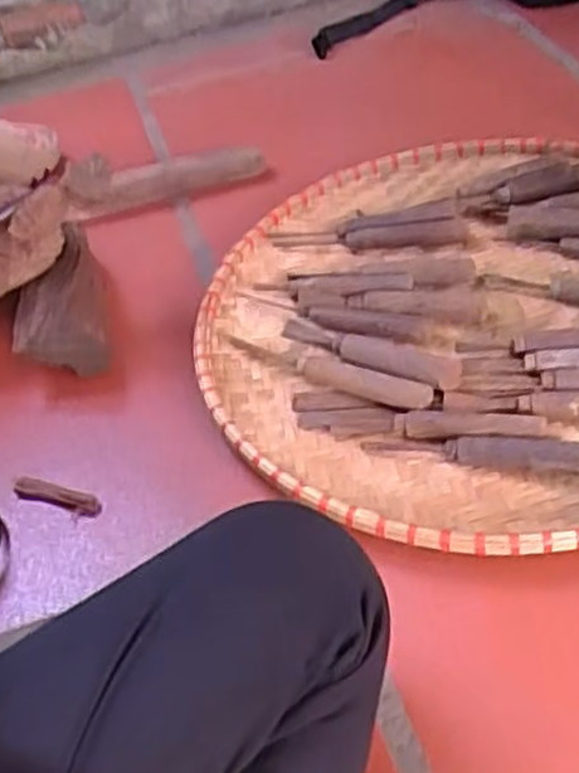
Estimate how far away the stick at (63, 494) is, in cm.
67.0
